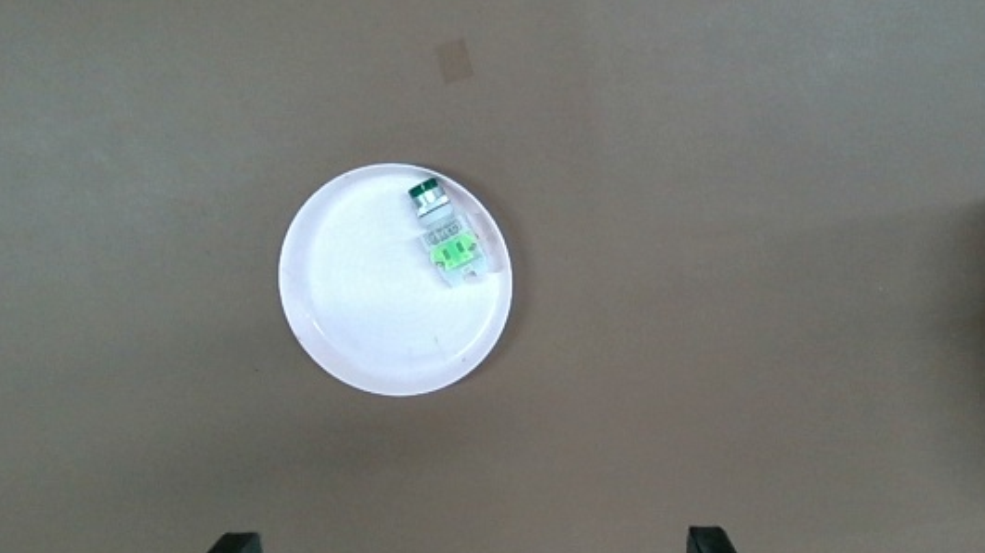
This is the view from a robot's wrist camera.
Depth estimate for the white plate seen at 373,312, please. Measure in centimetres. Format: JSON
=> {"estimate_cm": 58.4}
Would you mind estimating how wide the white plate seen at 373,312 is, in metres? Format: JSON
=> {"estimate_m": 0.183}
